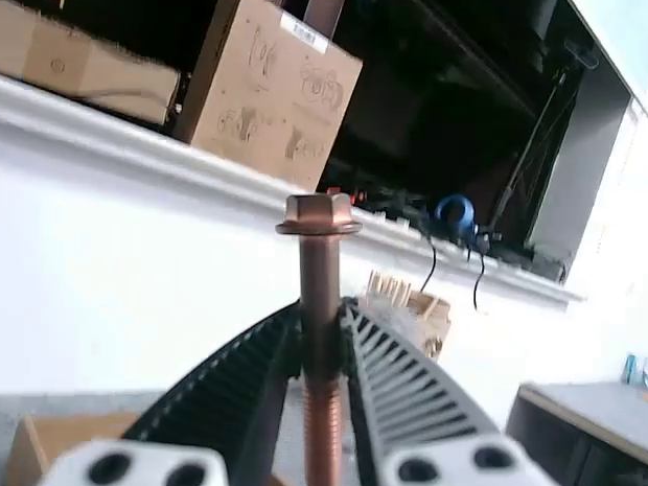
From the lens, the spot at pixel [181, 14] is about 58 centimetres away.
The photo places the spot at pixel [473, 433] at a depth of 8 centimetres.
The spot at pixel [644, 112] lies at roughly 135 centimetres from the camera.
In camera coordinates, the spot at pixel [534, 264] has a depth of 123 centimetres.
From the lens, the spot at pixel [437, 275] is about 87 centimetres away.
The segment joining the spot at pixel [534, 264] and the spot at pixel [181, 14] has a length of 102 centimetres.
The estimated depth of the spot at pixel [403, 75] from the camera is 95 centimetres.
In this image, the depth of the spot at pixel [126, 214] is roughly 50 centimetres.
